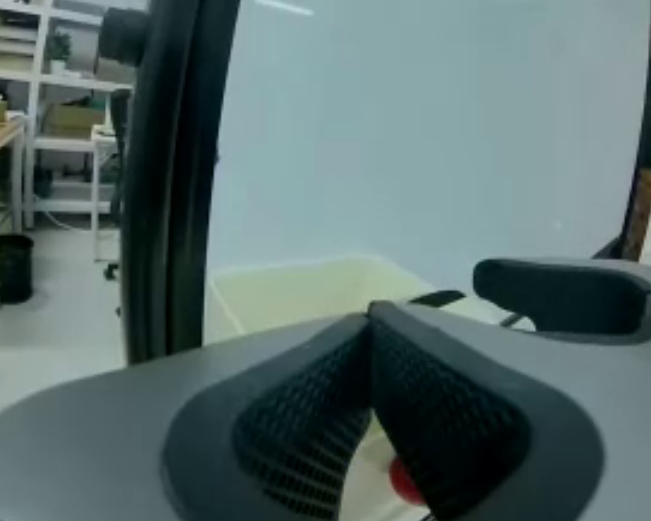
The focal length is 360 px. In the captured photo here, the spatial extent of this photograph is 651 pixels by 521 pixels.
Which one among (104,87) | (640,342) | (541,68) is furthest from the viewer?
(104,87)

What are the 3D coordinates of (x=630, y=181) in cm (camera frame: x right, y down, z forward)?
(86.1, -16.3, 82.1)

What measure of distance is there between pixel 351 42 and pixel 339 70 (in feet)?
0.067

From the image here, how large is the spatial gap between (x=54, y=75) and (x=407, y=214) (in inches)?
105.42

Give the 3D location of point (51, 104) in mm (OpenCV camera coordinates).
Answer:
(-1912, -906, 2055)

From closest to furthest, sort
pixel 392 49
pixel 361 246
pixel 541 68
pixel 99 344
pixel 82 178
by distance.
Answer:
1. pixel 392 49
2. pixel 361 246
3. pixel 541 68
4. pixel 99 344
5. pixel 82 178

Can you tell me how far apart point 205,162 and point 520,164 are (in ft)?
1.202

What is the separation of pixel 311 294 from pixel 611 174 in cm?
79.7

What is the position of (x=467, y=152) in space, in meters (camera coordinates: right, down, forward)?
(0.131, -0.094, 0.309)

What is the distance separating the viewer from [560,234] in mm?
550

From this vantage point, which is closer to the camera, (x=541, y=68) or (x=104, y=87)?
(x=541, y=68)

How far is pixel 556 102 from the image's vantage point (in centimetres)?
39.4

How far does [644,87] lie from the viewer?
735 mm

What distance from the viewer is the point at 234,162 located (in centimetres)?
18.2

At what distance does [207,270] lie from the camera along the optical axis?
0.200m

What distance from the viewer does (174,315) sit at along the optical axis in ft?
0.621

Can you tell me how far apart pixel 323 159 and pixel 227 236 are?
0.242 feet

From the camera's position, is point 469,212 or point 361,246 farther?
point 469,212

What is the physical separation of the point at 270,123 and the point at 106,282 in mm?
2146

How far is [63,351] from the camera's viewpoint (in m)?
1.467

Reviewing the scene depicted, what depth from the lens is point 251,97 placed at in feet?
0.561

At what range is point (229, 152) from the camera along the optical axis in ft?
0.585

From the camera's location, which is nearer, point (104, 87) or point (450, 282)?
point (450, 282)
